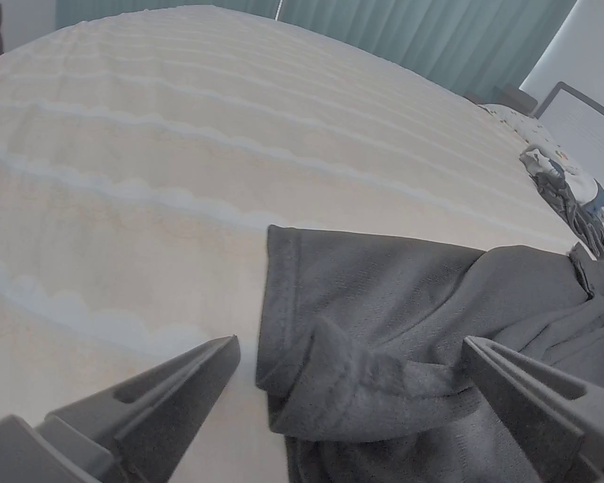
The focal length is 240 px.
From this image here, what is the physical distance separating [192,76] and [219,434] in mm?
334

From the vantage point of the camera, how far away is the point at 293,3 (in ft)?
3.295

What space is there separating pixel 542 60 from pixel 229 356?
7.739 ft

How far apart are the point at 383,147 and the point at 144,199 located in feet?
0.794

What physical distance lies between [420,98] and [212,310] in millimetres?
688

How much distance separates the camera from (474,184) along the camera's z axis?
0.279 m

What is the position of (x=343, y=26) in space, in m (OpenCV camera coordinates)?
(0.189, -1.236, 1.084)

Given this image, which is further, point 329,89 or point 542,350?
point 329,89

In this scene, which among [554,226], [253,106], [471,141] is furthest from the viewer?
[471,141]

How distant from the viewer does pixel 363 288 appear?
12.7cm

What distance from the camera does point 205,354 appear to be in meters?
0.079

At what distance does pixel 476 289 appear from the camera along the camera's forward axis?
0.144 meters

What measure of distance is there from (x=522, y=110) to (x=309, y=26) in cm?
147.2

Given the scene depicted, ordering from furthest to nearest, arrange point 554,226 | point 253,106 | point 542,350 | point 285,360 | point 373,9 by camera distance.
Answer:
point 373,9
point 554,226
point 253,106
point 542,350
point 285,360

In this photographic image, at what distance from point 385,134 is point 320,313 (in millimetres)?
262

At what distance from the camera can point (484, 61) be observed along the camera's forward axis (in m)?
1.091

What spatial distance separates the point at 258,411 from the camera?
0.086 m

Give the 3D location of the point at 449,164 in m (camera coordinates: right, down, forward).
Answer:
(0.209, -0.110, 0.295)

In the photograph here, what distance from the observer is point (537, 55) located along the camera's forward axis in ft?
3.021

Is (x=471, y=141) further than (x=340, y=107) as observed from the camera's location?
Yes

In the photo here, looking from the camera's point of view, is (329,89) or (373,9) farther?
(373,9)

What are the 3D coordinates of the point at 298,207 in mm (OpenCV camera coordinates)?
(-3, -23, 163)

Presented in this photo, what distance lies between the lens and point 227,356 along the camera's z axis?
89 millimetres
